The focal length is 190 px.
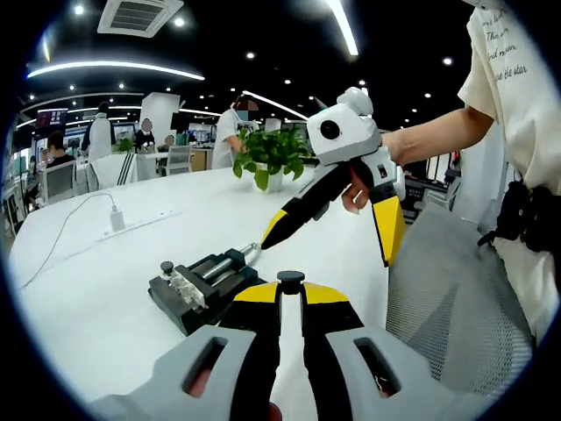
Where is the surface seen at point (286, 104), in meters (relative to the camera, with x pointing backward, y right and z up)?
(-5.132, -0.017, 3.041)

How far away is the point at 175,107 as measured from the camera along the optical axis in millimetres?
4002

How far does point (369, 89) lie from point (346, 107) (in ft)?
16.29

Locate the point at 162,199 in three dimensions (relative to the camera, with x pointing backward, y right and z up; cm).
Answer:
(-59.4, -47.2, 1.7)

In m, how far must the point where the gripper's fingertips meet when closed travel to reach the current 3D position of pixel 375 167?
0.14

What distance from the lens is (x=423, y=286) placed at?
0.706 feet

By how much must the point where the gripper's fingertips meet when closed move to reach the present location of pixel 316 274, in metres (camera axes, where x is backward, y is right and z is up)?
(-0.199, 0.049, -0.067)

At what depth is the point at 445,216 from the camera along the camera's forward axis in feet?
0.85

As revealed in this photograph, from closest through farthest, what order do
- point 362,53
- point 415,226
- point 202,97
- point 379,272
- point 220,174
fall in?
point 379,272, point 415,226, point 220,174, point 362,53, point 202,97

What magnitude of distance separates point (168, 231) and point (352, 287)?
1.386ft

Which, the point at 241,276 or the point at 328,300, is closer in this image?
the point at 328,300

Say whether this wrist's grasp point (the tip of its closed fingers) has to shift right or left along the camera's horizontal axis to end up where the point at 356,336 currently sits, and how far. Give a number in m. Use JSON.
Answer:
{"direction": "right", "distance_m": 0.022}

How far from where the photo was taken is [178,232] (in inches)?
15.41

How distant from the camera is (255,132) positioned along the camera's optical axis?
74.4 cm

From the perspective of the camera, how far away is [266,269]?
31.5cm

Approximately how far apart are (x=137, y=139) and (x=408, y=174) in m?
5.17

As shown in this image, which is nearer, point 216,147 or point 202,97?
point 216,147

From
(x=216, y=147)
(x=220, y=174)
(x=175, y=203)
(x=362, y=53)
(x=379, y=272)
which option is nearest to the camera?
(x=379, y=272)

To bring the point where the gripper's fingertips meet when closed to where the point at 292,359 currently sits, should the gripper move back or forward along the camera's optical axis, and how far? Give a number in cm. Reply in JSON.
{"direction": "forward", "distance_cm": 3.7}

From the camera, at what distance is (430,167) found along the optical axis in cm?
391.7

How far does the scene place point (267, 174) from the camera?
0.75 metres

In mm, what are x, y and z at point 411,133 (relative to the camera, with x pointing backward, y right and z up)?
(-199, 170, 96)

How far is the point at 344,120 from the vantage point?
0.563 ft

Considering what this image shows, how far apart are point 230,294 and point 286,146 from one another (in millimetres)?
637

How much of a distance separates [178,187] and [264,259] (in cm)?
67.4

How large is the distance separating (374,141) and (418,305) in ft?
0.80

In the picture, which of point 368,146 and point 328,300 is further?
point 368,146
